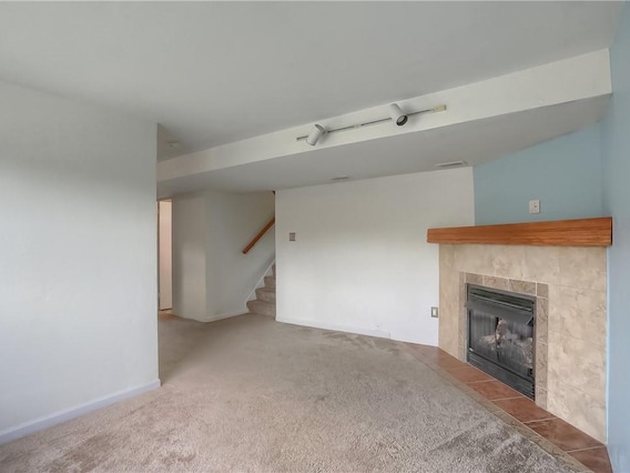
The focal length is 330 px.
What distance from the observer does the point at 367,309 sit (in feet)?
13.2

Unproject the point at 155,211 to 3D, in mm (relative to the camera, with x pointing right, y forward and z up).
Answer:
(-1216, 2548, 191)

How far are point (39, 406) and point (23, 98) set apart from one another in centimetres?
186

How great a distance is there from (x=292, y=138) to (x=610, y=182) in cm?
209

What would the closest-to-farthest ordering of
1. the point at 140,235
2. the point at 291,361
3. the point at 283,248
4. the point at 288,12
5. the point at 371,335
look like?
the point at 288,12 < the point at 140,235 < the point at 291,361 < the point at 371,335 < the point at 283,248

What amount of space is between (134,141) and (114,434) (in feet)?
6.39

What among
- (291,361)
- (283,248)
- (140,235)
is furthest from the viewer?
(283,248)

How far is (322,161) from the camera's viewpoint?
3.00 meters

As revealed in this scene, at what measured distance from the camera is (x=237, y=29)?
58.3 inches

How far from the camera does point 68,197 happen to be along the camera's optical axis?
2.15 meters

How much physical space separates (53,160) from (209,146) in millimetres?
1320

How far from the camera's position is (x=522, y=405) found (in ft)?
7.40

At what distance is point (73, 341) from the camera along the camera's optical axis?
2156 mm

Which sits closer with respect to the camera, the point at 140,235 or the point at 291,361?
the point at 140,235

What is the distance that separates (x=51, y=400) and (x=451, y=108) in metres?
3.07

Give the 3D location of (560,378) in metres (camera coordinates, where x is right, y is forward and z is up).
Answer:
(1.56, 2.09, -0.90)

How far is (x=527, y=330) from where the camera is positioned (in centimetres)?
245

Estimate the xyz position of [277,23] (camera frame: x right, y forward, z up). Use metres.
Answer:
(-0.16, 1.45, 0.92)

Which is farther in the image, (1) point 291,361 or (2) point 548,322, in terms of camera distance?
(1) point 291,361

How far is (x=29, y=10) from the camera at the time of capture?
136cm

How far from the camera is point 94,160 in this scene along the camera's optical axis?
2.28 metres

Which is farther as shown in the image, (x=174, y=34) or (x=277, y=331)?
(x=277, y=331)

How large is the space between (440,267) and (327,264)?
146 cm
